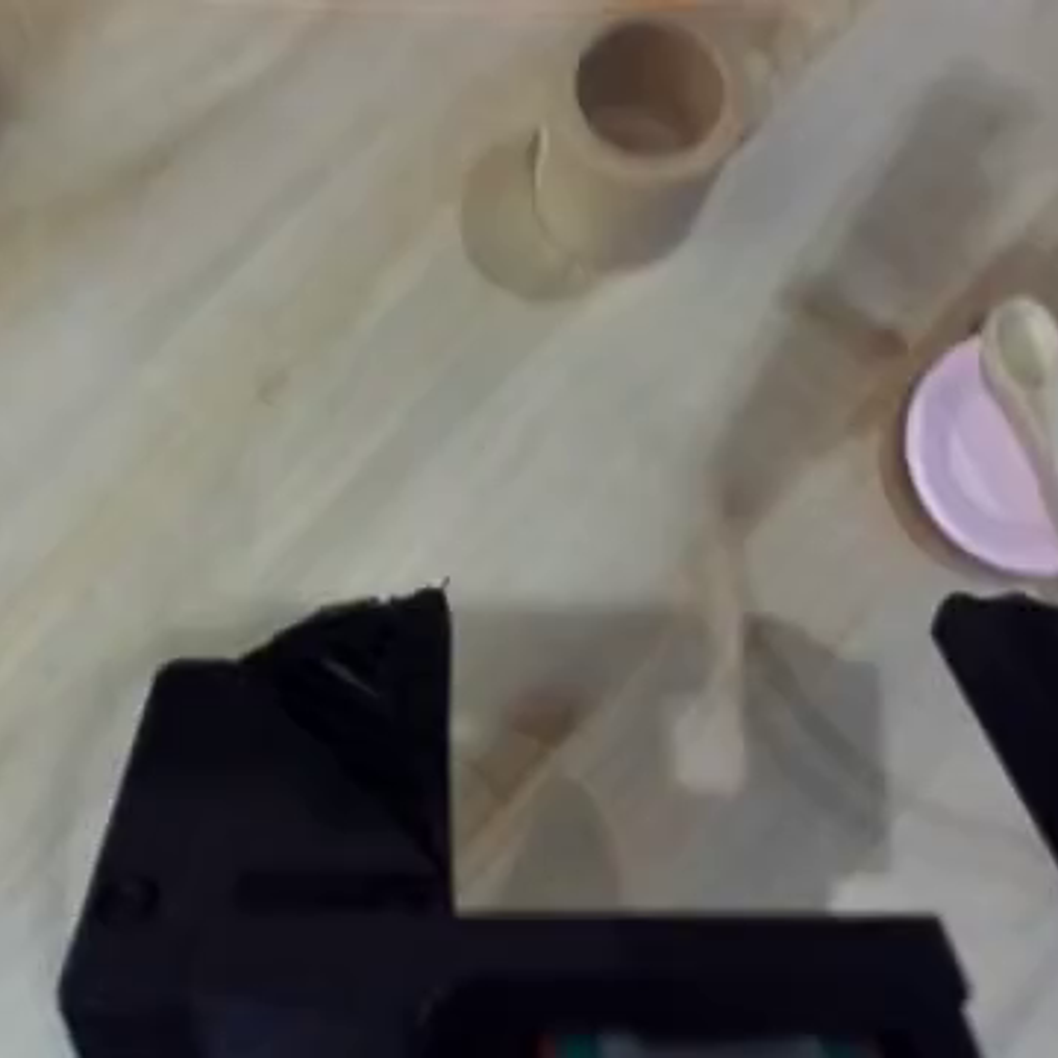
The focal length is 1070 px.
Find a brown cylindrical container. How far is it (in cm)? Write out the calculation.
Location: (648, 107)
Endpoints: (551, 89), (708, 186)
Apparent size = sqrt((708 - 551)^2 + (186 - 89)^2) = 185 px
Real size: about 5.4 cm
Distance = focal length * real size / apparent size = 1070 * 5.4 / 185 = 31.2 cm
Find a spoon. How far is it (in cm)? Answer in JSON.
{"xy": [1027, 348], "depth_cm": 34.4}
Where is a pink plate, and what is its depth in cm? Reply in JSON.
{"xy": [968, 465], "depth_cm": 34.9}
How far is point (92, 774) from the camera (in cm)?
33.2
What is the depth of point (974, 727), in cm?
33.8
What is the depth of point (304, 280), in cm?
36.0
